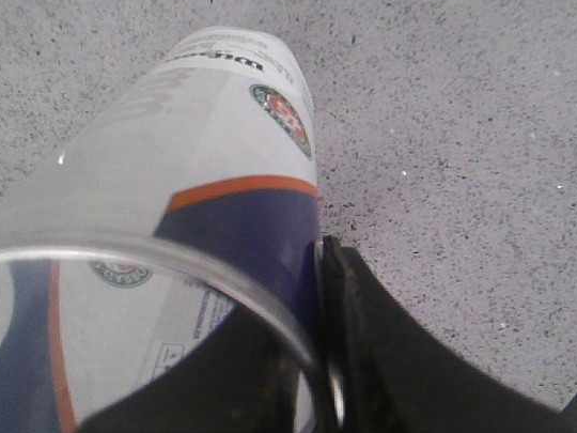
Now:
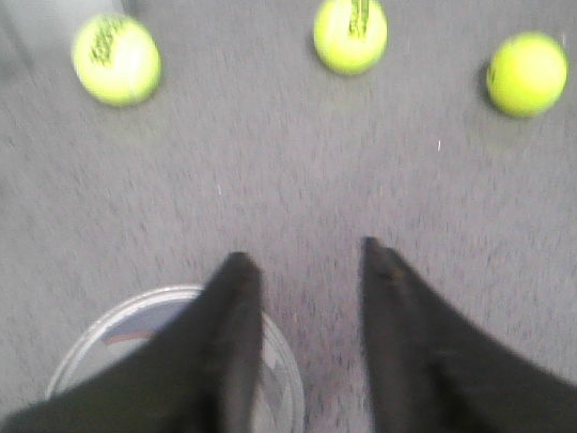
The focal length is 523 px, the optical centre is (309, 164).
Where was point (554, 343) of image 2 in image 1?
[534, 14]
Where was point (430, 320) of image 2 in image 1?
on the gripper
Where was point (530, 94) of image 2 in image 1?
out of view
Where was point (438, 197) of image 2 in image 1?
out of view
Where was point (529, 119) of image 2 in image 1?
out of view
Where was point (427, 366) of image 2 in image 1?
on the gripper
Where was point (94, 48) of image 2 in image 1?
out of view
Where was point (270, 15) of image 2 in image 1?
out of view
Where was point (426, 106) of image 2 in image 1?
out of view
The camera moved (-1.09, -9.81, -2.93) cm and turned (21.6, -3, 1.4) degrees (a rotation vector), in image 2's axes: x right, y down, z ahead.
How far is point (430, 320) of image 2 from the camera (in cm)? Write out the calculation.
Same point in image 1: it moves with the camera, so can't triangulate
Depth ≈ 8.7 cm
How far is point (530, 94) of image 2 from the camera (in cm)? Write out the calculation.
Same point in image 1: out of view, so can't triangulate
Depth ≈ 45.7 cm
